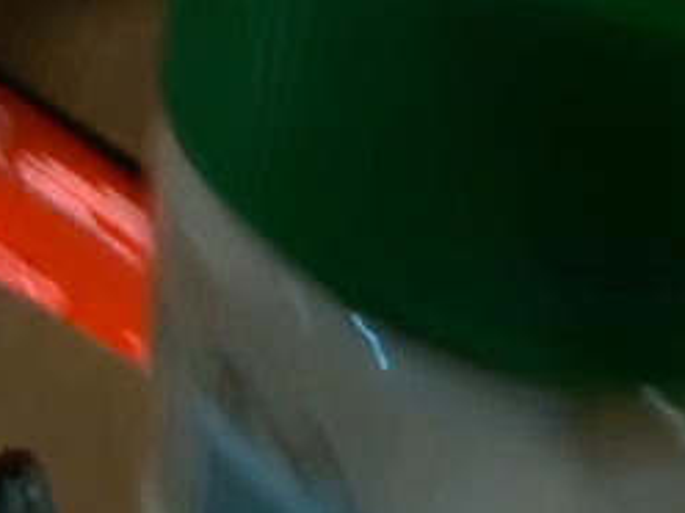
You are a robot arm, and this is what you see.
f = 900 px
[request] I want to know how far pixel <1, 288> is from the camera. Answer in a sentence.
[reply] The depth of pixel <1, 288> is 7 inches.
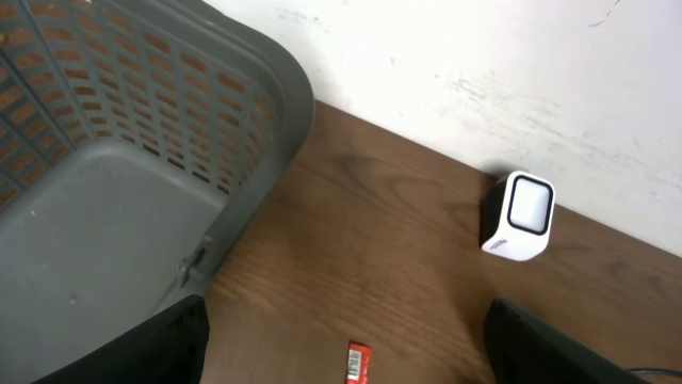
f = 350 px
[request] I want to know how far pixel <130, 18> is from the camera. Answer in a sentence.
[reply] The depth of pixel <130, 18> is 11 inches.
